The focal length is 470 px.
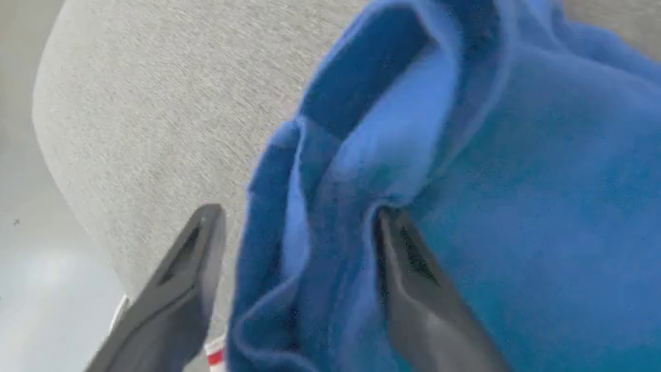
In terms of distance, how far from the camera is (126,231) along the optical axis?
0.871 feet

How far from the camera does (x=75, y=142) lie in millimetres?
335

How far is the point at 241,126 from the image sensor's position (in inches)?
8.56

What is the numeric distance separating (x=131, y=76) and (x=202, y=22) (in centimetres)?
7.5

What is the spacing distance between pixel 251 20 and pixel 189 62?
0.051m

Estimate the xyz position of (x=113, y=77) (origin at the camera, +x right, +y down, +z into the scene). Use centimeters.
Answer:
(-15.3, -7.6, 32.4)

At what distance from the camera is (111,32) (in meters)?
0.348

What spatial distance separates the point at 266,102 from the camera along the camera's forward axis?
8.21 inches

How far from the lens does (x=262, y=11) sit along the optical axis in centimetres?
22.8

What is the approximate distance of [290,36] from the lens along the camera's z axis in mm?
209

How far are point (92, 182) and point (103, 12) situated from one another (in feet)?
0.502

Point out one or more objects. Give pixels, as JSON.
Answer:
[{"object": "garment", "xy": [600, 245]}]

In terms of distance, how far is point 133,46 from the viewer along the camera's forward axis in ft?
1.032

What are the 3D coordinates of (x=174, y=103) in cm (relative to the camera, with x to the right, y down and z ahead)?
(-8.8, -4.6, 26.0)
